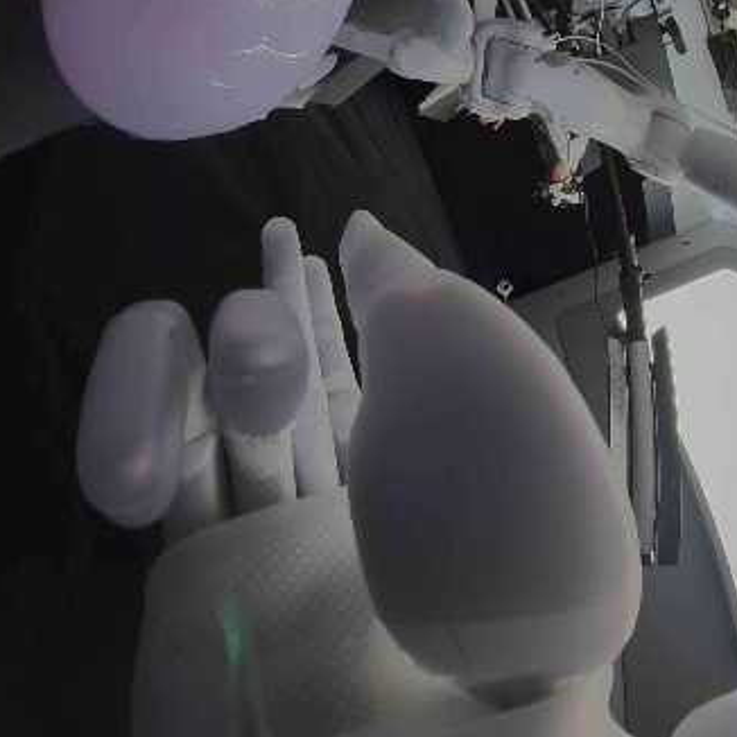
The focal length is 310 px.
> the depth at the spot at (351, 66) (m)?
From the lens, the spot at (351, 66) is about 0.501 m away.
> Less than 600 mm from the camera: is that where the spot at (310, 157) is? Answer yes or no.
No
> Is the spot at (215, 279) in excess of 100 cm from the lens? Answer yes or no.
No
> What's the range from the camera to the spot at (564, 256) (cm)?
Looking through the camera, the spot at (564, 256) is about 244.1 cm away.
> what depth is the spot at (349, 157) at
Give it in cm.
In this image, the depth of the spot at (349, 157) is roughly 139.1 cm.
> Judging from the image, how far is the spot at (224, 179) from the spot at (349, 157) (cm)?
Straight-line distance, the spot at (224, 179) to the spot at (349, 157): 84.1 cm.
